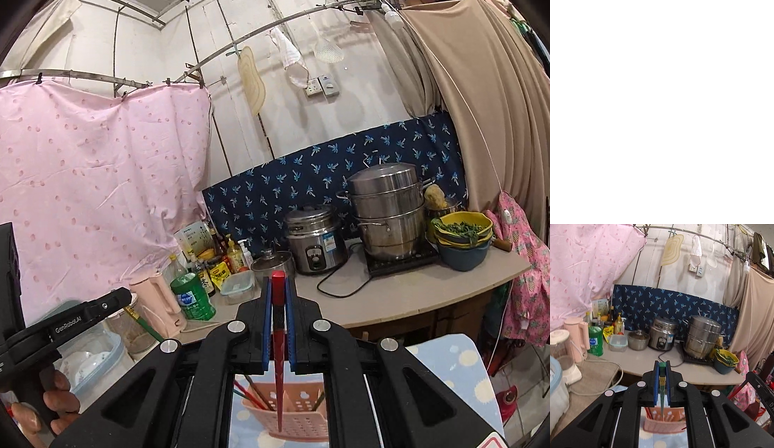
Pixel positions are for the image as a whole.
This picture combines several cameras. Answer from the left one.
Pick the nearer of the spot at (202, 232) and the spot at (359, 176). Reply in plain English.
Of the two, the spot at (202, 232) and the spot at (359, 176), the one nearest the camera is the spot at (359, 176).

From this vantage point, how far off is the spot at (341, 292)? Reply in plain English.
Seen from the camera, the spot at (341, 292) lies at a depth of 71.3 cm.

How far is the spot at (346, 130) from where the picture was taken? Reply in plain English.
Seen from the camera, the spot at (346, 130) lies at a depth of 103.9 cm.

